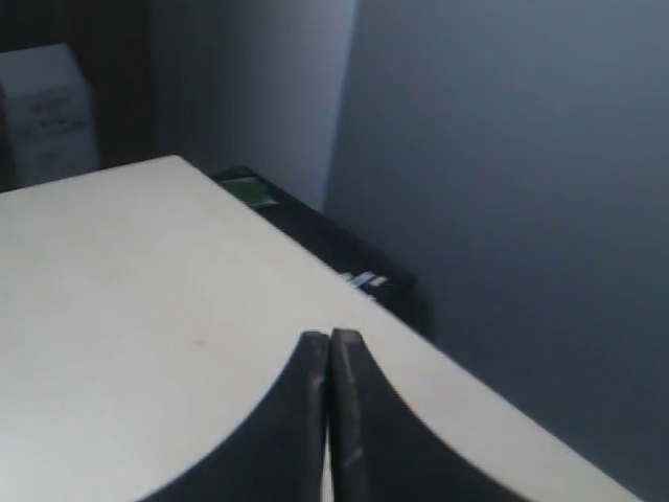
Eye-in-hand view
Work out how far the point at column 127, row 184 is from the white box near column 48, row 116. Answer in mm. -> 784 mm
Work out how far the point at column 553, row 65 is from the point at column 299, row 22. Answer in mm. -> 561 mm
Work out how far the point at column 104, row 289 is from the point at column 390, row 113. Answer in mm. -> 564 mm
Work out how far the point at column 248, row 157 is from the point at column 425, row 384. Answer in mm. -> 984 mm
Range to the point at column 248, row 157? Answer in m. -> 1.382 m
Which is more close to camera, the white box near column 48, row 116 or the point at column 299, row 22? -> The point at column 299, row 22
